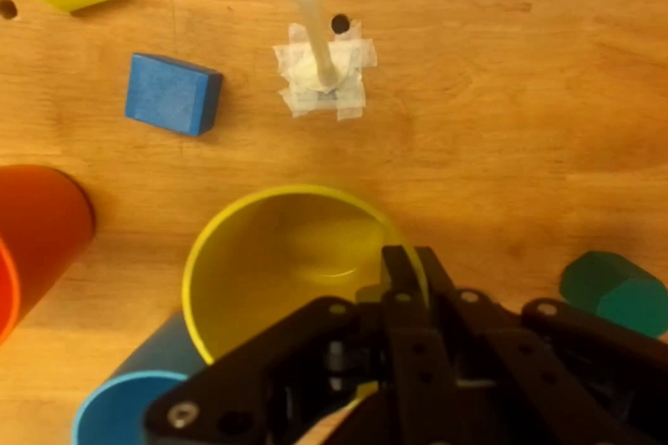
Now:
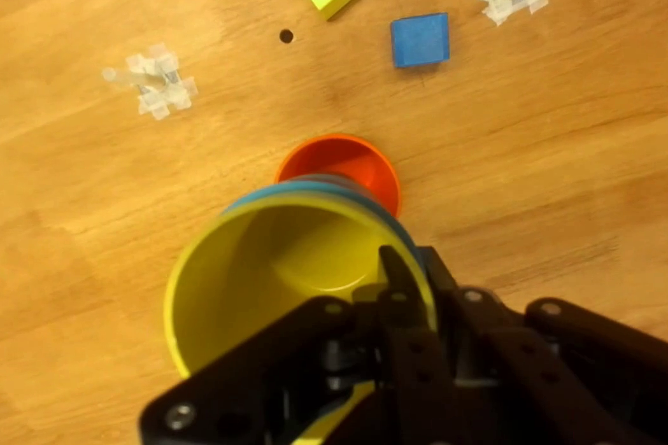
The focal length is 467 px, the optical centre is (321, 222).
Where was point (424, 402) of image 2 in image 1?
on the gripper
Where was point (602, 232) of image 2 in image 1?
hidden
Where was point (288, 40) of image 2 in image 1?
[8, 15]
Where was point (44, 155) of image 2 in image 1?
out of view
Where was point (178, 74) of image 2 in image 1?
out of view
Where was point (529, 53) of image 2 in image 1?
[323, 166]
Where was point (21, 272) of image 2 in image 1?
out of view
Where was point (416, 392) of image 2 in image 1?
on the gripper
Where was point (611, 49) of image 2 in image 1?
[417, 200]
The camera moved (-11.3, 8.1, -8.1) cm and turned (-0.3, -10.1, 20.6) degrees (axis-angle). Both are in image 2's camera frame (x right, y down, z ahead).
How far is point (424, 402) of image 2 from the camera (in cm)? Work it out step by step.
Match in image 1: it moves with the camera, so can't triangulate
Estimated depth ≈ 8.0 cm
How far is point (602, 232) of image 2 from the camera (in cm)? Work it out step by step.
Match in image 1: hidden, so can't triangulate
Estimated depth ≈ 36.4 cm
